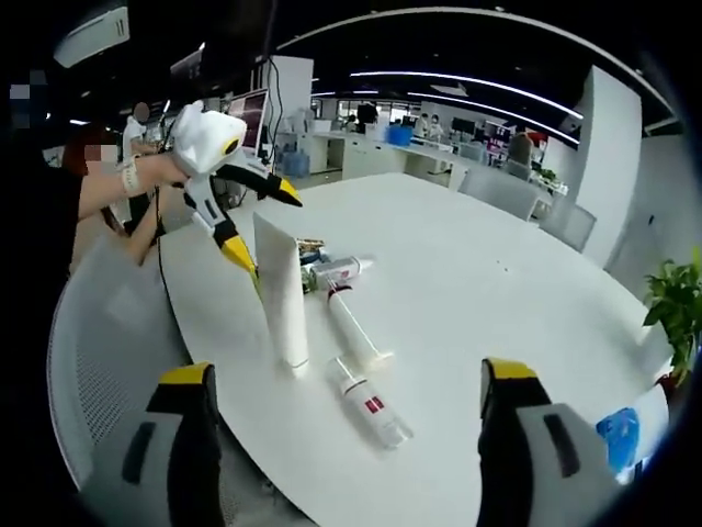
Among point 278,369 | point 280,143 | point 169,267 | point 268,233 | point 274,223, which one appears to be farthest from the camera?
point 280,143

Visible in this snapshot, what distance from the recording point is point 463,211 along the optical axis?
0.766 meters

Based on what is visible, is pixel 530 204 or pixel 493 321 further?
pixel 530 204

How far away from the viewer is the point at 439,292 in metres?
0.386

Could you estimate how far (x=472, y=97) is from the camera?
12.807 feet

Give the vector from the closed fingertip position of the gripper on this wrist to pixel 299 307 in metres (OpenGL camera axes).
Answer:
(-0.050, 0.019, -0.053)

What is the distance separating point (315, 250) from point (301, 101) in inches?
182.01

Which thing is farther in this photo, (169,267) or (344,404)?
(169,267)

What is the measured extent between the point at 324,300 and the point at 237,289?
0.150 m

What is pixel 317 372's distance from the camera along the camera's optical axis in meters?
0.251

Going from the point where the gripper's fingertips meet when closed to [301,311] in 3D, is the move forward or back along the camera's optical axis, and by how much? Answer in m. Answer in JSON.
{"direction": "forward", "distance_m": 0.056}

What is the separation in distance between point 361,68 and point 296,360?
5.986 m

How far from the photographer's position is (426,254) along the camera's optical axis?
489 millimetres

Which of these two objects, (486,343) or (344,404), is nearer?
(344,404)

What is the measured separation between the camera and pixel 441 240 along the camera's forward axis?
0.550 metres

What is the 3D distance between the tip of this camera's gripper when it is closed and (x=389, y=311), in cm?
22.4

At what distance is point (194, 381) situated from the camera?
0.239 feet

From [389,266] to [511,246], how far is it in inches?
17.28

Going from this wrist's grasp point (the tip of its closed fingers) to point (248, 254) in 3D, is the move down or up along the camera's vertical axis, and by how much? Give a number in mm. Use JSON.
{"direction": "up", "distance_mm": 64}

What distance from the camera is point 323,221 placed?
1.926ft

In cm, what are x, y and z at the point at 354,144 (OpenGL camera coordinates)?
(8.2, 158.4, -280.9)

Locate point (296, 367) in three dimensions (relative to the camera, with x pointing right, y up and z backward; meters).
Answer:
(-0.056, -0.113, -0.227)

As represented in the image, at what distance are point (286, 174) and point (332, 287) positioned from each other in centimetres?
370.9

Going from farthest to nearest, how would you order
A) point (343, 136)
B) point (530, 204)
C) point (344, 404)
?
point (343, 136)
point (530, 204)
point (344, 404)

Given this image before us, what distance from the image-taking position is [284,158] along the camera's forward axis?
3438 mm

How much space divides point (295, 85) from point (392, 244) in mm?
4676

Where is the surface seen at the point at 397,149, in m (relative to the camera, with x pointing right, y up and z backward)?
(0.587, 1.354, -2.498)
